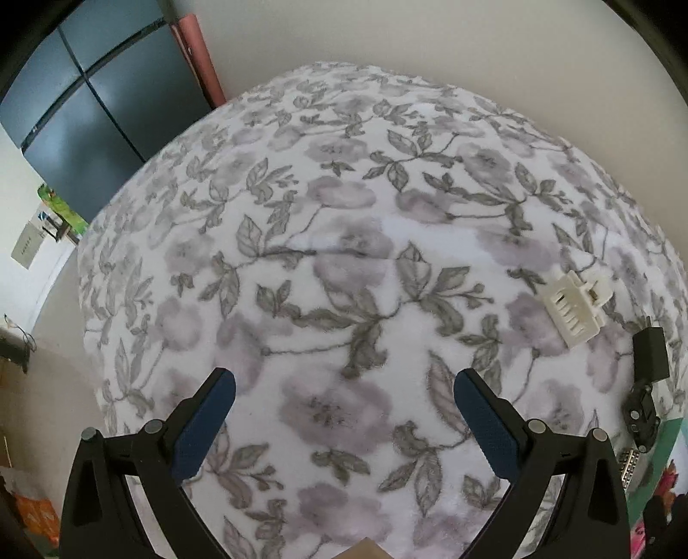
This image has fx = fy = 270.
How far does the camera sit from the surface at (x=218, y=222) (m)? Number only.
0.251
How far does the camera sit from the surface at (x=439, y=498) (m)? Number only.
0.126
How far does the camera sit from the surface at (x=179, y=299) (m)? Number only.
0.218
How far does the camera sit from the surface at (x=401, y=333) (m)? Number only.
0.176
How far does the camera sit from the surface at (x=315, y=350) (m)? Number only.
0.180
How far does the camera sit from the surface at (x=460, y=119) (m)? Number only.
0.275
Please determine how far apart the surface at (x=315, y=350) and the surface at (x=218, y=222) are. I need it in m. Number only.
0.177
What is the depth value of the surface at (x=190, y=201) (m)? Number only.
0.280
